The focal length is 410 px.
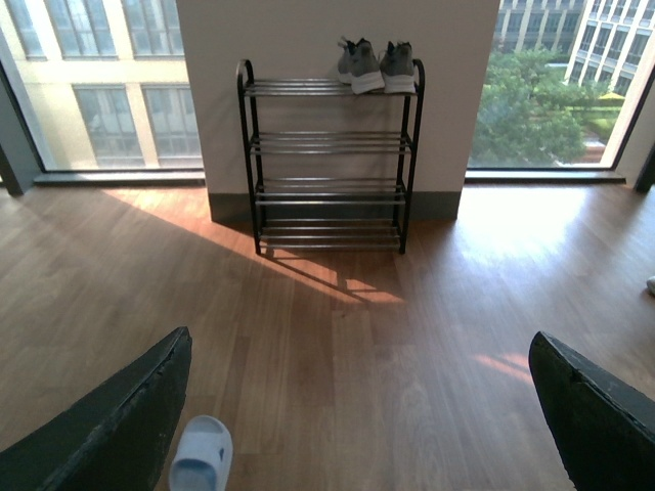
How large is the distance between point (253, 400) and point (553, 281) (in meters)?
0.902

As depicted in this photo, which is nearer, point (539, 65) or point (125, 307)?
point (125, 307)

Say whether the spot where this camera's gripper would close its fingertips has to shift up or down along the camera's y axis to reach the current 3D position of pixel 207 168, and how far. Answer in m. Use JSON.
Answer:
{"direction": "up", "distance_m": 0.306}

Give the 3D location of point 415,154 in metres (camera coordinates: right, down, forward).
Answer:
(0.273, -0.299, 1.274)

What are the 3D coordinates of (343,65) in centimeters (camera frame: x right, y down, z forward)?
(4.5, -53.9, 118.6)

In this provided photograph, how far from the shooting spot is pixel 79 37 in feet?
4.941

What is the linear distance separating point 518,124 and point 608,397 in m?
1.951

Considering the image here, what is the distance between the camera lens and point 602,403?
76 mm

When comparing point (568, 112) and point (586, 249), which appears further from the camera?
point (568, 112)

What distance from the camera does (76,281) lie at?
3.774ft

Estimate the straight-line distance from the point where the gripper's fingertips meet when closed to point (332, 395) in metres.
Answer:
0.791

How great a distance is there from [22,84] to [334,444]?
1794 millimetres

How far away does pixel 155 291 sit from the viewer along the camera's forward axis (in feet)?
3.669

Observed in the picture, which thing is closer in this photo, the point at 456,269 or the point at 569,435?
the point at 569,435

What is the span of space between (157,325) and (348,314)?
0.477 meters

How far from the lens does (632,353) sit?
93.9 centimetres

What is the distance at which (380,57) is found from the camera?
122.3 cm

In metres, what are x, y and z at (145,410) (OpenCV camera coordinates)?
(-0.035, 0.031, 0.078)

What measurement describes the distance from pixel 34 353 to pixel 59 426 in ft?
3.545

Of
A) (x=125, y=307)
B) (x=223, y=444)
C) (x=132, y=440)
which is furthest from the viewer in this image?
(x=125, y=307)

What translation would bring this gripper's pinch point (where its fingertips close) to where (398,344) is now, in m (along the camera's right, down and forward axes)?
(0.159, 0.199, 0.861)

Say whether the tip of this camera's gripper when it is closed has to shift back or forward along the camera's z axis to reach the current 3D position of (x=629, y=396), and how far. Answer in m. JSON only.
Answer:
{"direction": "back", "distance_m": 0.026}

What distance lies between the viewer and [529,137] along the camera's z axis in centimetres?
179.9

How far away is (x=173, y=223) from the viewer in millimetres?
1437

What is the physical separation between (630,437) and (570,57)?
1.995 m

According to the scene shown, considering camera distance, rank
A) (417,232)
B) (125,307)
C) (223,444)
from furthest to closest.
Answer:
(417,232) > (125,307) > (223,444)

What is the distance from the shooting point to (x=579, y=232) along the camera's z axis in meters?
1.421
